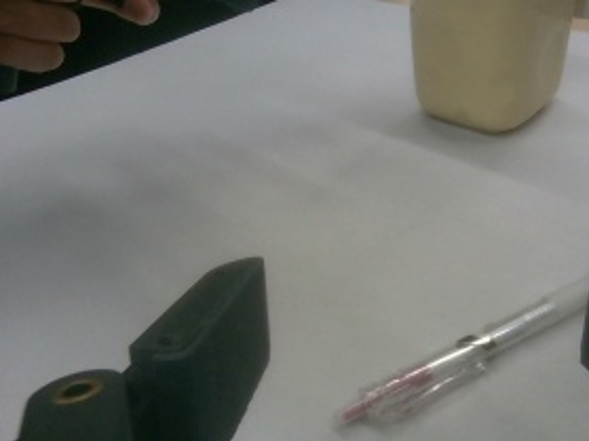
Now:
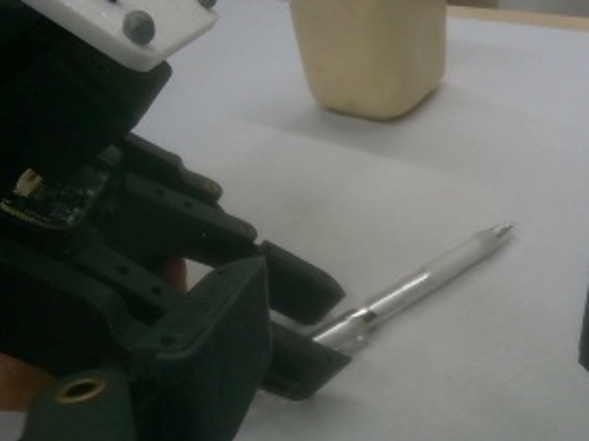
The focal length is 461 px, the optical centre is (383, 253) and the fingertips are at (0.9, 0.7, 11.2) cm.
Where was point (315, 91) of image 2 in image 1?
[423, 97]
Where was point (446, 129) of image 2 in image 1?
[559, 147]
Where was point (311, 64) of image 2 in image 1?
[423, 70]
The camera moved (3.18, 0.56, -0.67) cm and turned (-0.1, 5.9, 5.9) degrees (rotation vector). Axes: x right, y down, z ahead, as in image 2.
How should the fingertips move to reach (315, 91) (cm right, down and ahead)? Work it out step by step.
Match in image 1: (423, 97)
Lens distortion: small
Corrected for the turn = (423, 97) rotated by (0.1, -5.9, -5.9) degrees = (359, 96)
Disparity in x = 359 - 315 = 44 px
Pixels from centre = 359 - 383 = -24 px
Depth = (focal length * move right - pixels from centre * move ahead) / disparity = (461 * 3.18 - (-24) * (-0.67)) / 44 = (1465.98 - 16.08) / 44 = 1449.9 / 44 = 33.0 cm
Right of the camera = (x - centre x) * depth / focal length = (315 - 383) * 33.0 / 461 = -4.9 cm
Down from the camera = (y - centre y) * depth / focal length = (91 - 253) * 33.0 / 461 = -11.6 cm
Offset = (right, down, depth) - fingertips = (-4.9, -11.6, 33.0) - (0.9, 0.7, 11.2) = (-5.8, -12.3, 21.8) cm
Between the fingers? no
